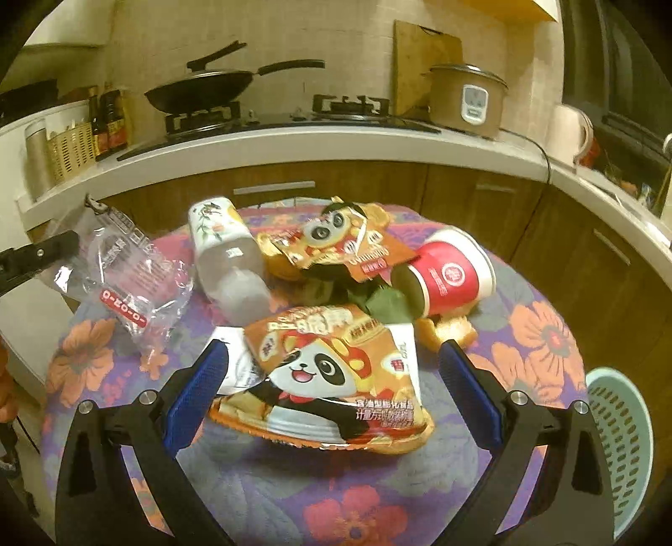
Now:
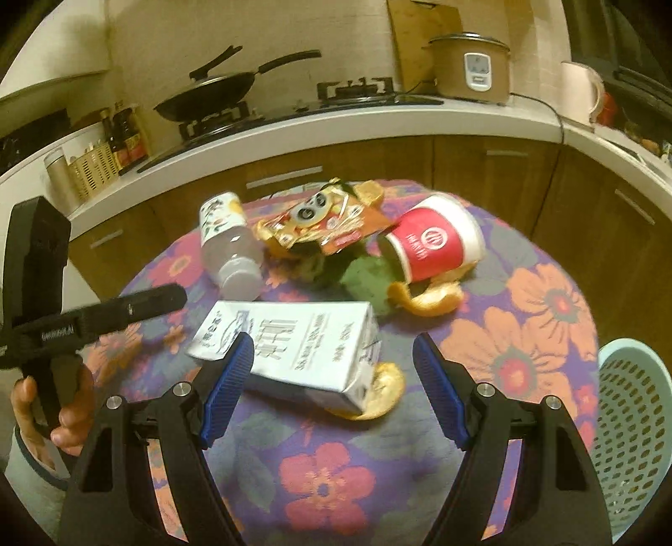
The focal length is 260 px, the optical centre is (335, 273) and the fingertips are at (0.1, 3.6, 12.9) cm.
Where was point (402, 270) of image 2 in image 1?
[424, 304]
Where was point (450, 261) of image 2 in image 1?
[466, 298]
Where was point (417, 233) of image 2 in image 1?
[438, 268]
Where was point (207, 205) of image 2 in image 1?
[200, 207]
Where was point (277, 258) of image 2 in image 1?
[274, 277]
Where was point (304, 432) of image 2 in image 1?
[329, 477]
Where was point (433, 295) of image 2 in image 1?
[444, 330]
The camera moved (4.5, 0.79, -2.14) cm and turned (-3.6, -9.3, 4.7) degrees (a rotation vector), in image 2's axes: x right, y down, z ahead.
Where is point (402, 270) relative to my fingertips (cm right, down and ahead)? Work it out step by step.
Match in image 1: (424, 304)
Lens distortion: small
Without the rotation = (424, 304) rotated by (3.6, 9.3, -4.7) degrees = (476, 279)
Parallax in x = 476 - 402 = 74 px
Pixels from centre = 476 - 335 = 141 px
Depth = (focal length * move right - pixels from centre * move ahead) / parallax = (260 * 4.5 - 141 * (-2.14)) / 74 = (1170 - (-301.74)) / 74 = 1471.74 / 74 = 19.9 cm
Right of the camera = (x - centre x) * depth / focal length = (402 - 335) * 19.9 / 260 = 5.1 cm
Down from the camera = (y - centre y) * depth / focal length = (270 - 273) * 19.9 / 260 = -0.2 cm
From the fingertips = (right, down, depth) - fingertips = (5.1, -0.2, 19.9) - (0.1, 3.6, 12.9) = (5.0, -3.8, 7.0) cm
If I closed now, would that point be between the fingertips? no
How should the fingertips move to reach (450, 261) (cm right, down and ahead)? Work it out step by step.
Match in image 1: (466, 298)
Lens distortion: too large to triangulate
Depth by eye ~ 19.6 cm
Right of the camera ~ 9.3 cm
Down from the camera ~ -0.9 cm
From the fingertips = (right, down, depth) - fingertips = (9.3, -0.9, 19.6) - (0.1, 3.6, 12.9) = (9.2, -4.5, 6.7) cm
If I closed now, would that point be between the fingertips? no
